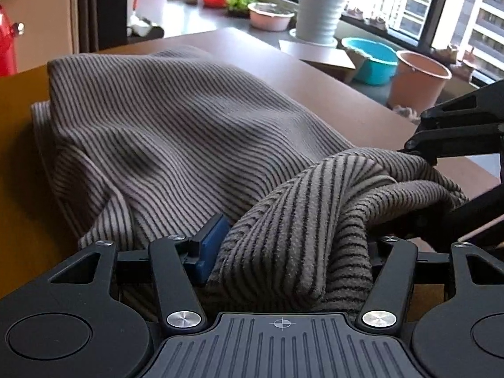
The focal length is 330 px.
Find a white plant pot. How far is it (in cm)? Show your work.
Location: (321, 12)
Opposite edges: (296, 10), (339, 20)
Span in the image = sqrt((339 - 296)^2 + (20 - 10)^2) = 44 px
Real span: about 27.0 cm
Distance = focal length * real span / span in the image = 330 * 27.0 / 44 = 202.5 cm
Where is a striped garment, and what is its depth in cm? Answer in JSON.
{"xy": [174, 134], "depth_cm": 20.9}
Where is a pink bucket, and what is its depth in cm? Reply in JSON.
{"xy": [420, 83], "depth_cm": 148.6}
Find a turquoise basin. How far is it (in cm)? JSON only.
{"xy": [370, 66], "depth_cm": 170.1}
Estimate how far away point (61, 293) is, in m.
0.06
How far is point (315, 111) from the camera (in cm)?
33.8
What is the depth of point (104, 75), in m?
0.21
